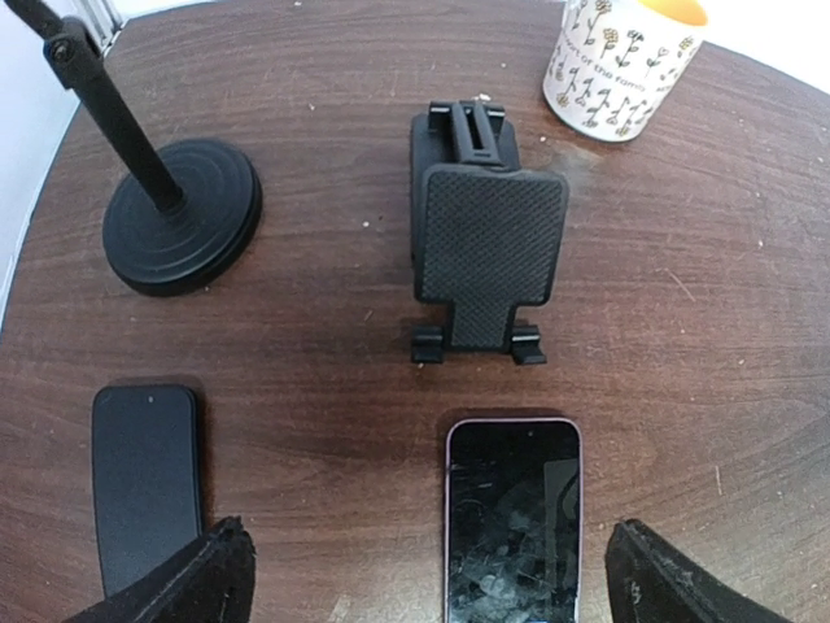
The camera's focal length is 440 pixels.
If I add a logo on one half, which half keeps it off the white mug, left or right?
=> Left.
In the camera's view, shifting the gripper which way, right or left, would widen the sideways gap to the white mug?
=> Left.
